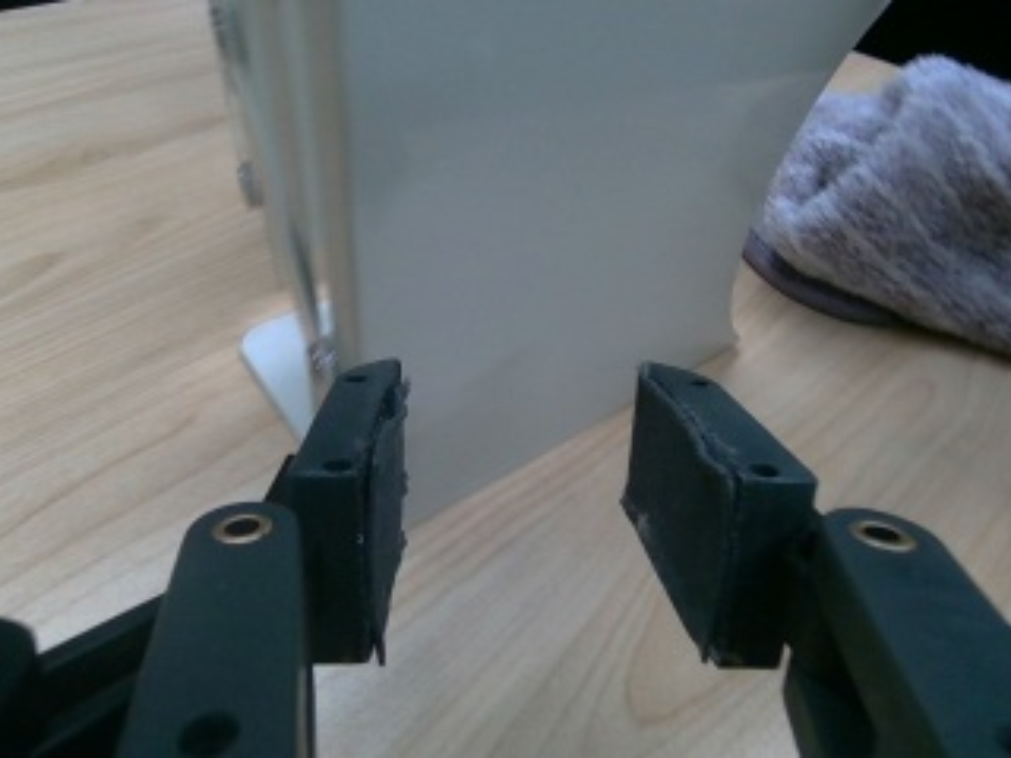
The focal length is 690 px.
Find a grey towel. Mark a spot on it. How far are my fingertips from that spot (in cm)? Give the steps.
Where the fingertips would meet: pixel (510, 425), depth ≈ 11.4 cm
Grey towel: pixel (952, 206), depth ≈ 21.1 cm
Forward = object depth − fingertip depth = 21.1 − 11.4 = 9.7 cm
Right of the fingertips ≈ 14.6 cm
Down from the fingertips ≈ -6.1 cm
Total distance = √(forward² + right² + down²) = √(9.7² + 14.6² + (-6.1)²) = 18.6 cm
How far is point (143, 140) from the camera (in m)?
0.290
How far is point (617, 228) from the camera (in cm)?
15.7
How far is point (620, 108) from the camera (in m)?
0.134
